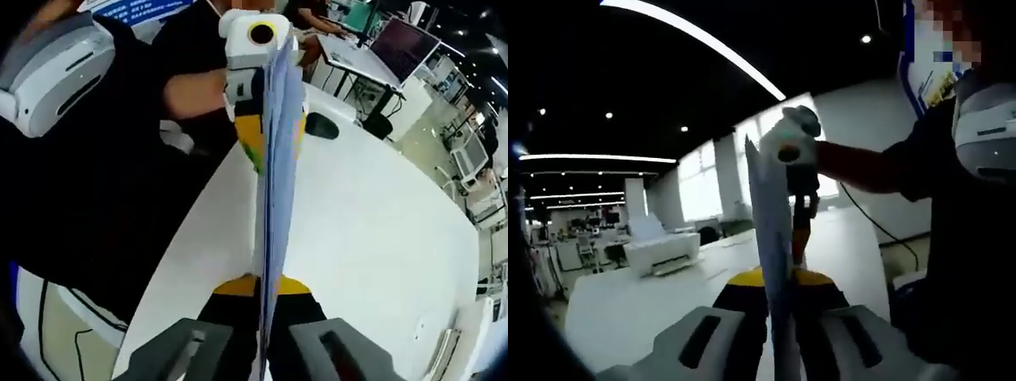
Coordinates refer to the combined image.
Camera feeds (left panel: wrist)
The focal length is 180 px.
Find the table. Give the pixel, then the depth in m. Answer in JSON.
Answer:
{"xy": [374, 242], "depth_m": 0.301}

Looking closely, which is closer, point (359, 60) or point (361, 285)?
point (361, 285)

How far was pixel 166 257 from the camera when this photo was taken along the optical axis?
254 millimetres

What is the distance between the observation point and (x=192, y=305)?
0.225 metres

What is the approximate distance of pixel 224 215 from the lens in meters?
0.297

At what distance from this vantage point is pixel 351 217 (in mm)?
320

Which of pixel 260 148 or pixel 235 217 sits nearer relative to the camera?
pixel 260 148

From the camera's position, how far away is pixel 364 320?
0.229 m

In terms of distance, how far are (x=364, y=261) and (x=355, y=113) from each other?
0.429 m

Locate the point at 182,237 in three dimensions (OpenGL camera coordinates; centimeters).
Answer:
(-11.5, -7.4, -27.2)

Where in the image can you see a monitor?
(402, 43)

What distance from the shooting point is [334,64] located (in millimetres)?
371

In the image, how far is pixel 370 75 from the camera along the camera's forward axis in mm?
368

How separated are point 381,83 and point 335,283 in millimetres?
537

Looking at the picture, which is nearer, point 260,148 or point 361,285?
point 260,148

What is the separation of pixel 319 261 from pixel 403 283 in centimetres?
23.1

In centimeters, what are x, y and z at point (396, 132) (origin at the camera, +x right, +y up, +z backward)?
(154.1, 64.3, -148.7)

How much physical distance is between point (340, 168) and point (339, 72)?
4.838ft

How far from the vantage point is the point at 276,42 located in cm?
13.4
